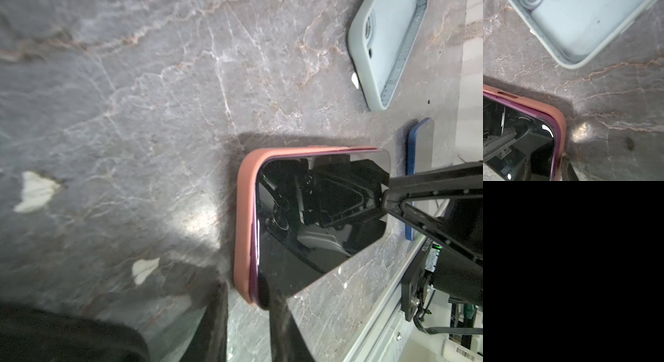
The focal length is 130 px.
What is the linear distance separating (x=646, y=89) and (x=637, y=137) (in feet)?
0.084

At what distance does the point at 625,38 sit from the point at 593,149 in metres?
0.065

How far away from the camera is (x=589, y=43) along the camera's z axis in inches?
3.07

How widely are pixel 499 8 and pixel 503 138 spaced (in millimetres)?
99

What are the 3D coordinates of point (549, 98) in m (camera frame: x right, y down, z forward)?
(-0.019, 0.006, 0.096)

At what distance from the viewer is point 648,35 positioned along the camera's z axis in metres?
0.071

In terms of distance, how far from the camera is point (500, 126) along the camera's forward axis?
0.097 m

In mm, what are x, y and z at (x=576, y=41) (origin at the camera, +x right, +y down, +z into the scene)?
(1, -27, 80)

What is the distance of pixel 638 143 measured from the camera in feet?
0.270

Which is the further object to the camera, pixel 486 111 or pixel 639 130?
pixel 486 111

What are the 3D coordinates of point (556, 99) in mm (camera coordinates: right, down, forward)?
(-13, 6, 95)

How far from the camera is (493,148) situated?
10.5 cm

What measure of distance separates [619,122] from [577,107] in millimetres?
25

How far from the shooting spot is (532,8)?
0.277ft

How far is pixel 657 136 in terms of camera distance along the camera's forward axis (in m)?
0.078

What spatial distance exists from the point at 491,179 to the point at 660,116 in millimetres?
191

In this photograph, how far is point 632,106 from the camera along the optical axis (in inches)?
3.12

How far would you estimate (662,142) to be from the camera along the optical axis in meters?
0.078

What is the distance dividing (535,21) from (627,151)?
0.094 meters

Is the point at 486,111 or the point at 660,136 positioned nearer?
the point at 660,136
